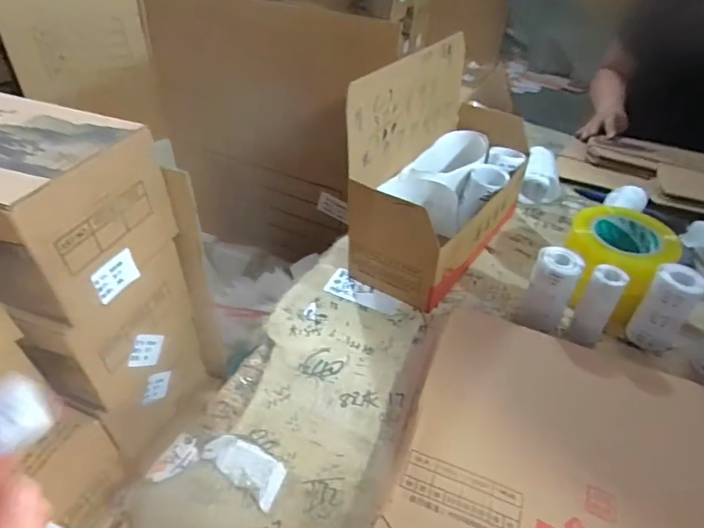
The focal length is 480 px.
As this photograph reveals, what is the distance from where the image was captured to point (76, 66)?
243.1 cm

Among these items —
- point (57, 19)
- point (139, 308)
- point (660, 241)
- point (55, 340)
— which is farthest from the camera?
point (57, 19)

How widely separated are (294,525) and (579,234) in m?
0.487

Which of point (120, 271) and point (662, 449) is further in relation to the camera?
point (662, 449)

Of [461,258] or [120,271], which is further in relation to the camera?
[461,258]

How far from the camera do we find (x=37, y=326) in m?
0.352

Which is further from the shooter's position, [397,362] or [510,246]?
[510,246]

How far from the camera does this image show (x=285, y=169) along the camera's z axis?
130.6 cm

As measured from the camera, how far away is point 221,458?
45.3 cm

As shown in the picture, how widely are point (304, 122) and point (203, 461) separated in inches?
39.18

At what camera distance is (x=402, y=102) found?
0.608m

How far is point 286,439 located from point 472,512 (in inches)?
7.34

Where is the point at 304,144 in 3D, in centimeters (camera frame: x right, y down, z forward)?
(-12.8, -32.4, 129.1)

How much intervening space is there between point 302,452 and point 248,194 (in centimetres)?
95.7

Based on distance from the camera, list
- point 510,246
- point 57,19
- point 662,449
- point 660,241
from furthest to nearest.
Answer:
point 57,19 → point 510,246 → point 660,241 → point 662,449

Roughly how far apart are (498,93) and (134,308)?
59.43 inches

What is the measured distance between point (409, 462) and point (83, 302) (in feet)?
1.003

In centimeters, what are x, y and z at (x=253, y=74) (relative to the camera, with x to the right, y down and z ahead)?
(-25.0, -48.0, 120.2)

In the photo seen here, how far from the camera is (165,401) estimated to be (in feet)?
1.713

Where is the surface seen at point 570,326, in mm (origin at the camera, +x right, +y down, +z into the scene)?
(279, 80, 606)

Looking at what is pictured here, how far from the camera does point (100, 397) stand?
413 millimetres

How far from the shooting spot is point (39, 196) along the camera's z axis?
12.10 inches

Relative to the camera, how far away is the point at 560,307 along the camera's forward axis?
58.4 centimetres
